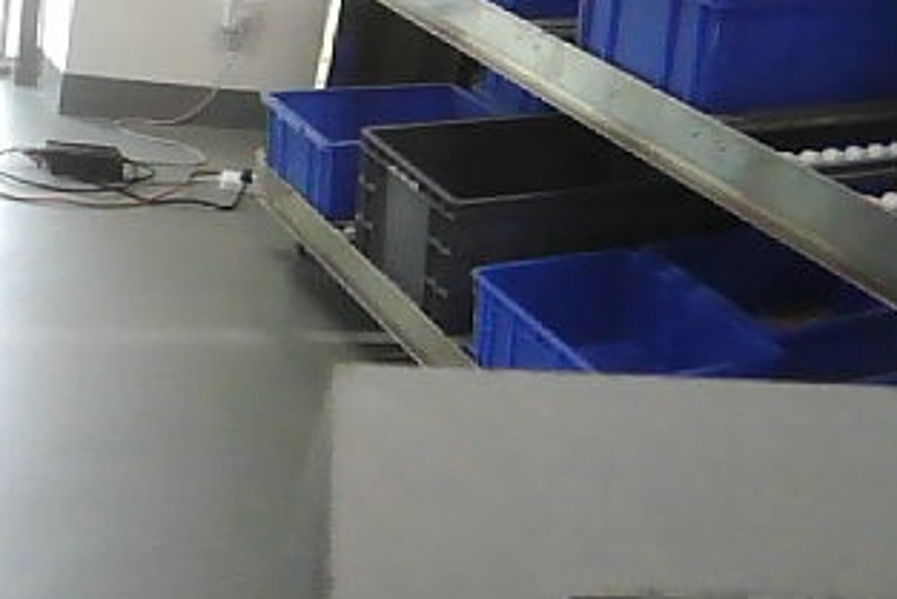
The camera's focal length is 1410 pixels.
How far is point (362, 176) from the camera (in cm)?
258.6
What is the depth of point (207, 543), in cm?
206.3
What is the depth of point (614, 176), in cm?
258.6
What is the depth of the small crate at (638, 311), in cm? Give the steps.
Physical size: about 41.2 cm
Endpoints: (478, 304), (747, 317)
Size in the image = sqrt((747 - 478)^2 + (317 - 304)^2) = 269 px
Distance from the camera = focal length * physical size / size in the image = 1410 * 41.2 / 269 = 216.0 cm
